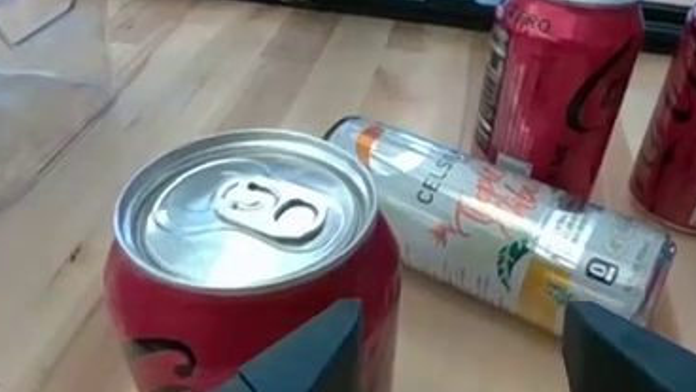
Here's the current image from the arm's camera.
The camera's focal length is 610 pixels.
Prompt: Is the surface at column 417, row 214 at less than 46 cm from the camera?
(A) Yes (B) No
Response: (A)

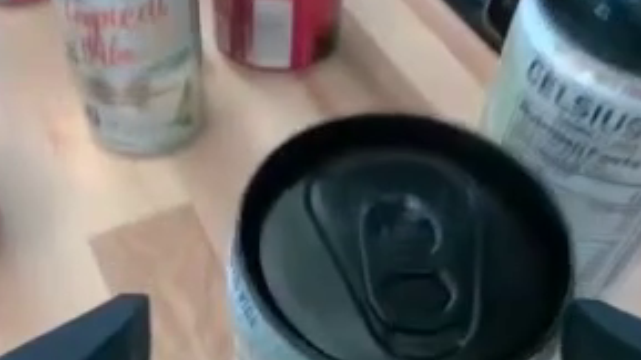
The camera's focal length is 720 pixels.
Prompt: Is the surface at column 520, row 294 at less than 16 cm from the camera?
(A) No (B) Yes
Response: (B)

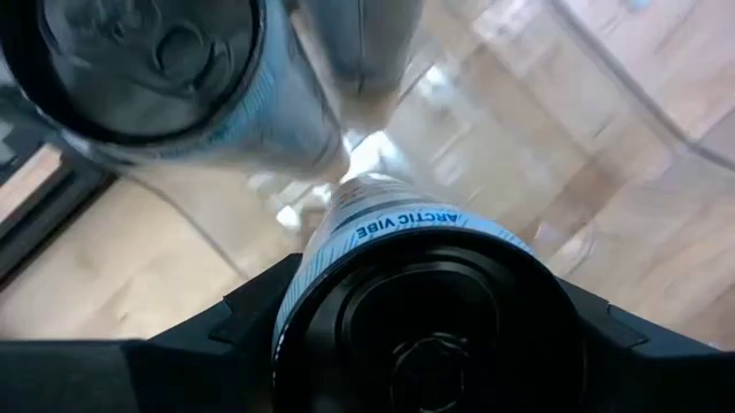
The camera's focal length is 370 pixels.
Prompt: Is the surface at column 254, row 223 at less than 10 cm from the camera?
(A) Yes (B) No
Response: (B)

